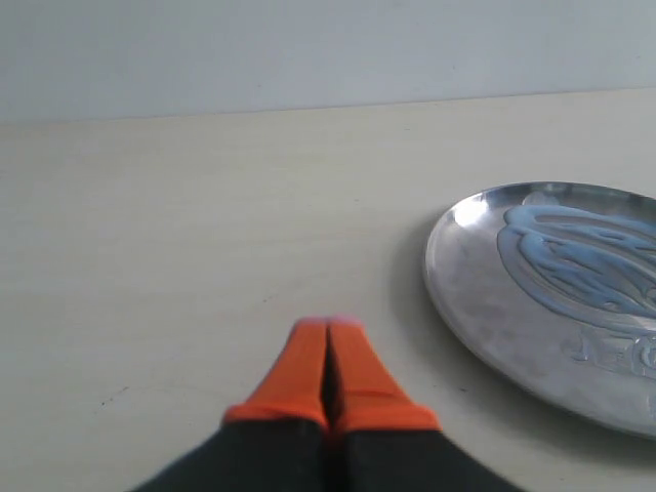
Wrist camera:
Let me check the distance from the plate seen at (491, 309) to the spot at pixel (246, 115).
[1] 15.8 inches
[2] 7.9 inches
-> 1
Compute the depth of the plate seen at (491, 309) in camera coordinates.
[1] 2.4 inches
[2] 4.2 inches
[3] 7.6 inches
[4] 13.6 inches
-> 4
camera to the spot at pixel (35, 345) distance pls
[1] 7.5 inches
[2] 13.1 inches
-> 2
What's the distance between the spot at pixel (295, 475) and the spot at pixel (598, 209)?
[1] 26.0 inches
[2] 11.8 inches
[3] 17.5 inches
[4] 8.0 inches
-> 3
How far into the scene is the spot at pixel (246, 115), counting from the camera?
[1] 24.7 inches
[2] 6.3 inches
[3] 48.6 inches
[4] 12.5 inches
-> 1
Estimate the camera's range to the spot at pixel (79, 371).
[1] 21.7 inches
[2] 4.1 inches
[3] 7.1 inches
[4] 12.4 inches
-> 4
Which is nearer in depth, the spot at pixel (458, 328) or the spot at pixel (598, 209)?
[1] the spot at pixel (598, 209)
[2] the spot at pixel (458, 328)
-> 2
